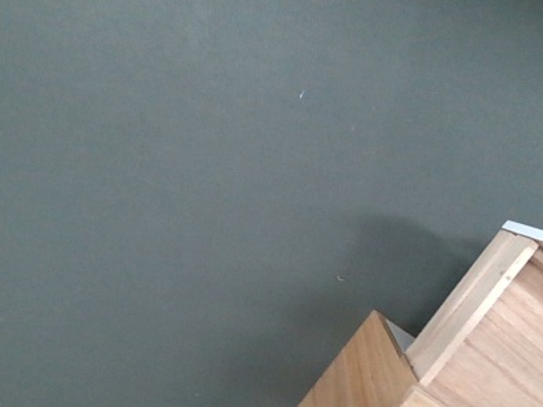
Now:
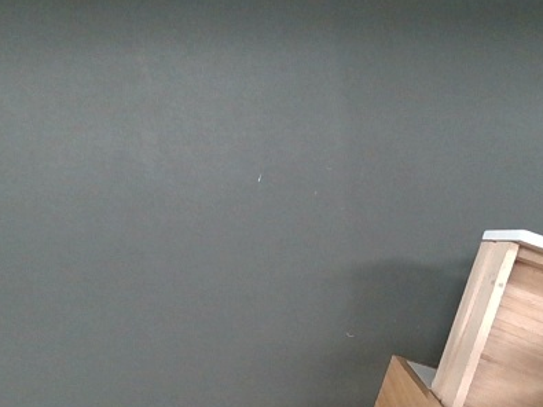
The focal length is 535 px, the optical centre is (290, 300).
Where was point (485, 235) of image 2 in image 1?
[507, 225]
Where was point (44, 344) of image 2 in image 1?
[33, 195]
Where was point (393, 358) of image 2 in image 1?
[374, 312]
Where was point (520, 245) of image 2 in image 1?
[540, 246]
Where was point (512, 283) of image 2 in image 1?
[516, 279]
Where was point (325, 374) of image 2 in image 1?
[304, 308]
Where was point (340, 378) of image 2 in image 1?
[317, 316]
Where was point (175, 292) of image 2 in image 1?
[182, 183]
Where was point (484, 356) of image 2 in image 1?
[466, 339]
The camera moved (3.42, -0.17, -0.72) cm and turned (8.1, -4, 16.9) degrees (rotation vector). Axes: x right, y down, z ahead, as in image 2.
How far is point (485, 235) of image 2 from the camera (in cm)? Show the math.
Same point in image 1: (507, 225)
Lens distortion: small
Corrected for the turn = (507, 225) rotated by (-8.1, 4, -16.9) degrees = (526, 233)
Parallax in x = 526 - 485 = 41 px
Pixels from centre = 526 - 290 = 236 px
Depth = (focal length * move right - pixels from centre * move ahead) / parallax = (535 * 3.42 - 236 * (-0.72)) / 41 = (1829.7 - (-169.92)) / 41 = 1999.62 / 41 = 48.8 cm
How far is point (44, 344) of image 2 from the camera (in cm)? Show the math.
Same point in image 1: (33, 195)
Lens distortion: small
Corrected for the turn = (33, 195) rotated by (-8.1, 4, -16.9) degrees = (71, 343)
Parallax in x = 71 - 44 = 27 px
Pixels from centre = 71 - 290 = -219 px
Depth = (focal length * move right - pixels from centre * move ahead) / parallax = (535 * 3.42 - (-219) * (-0.72)) / 27 = (1829.7 - 157.68) / 27 = 1672.02 / 27 = 61.9 cm
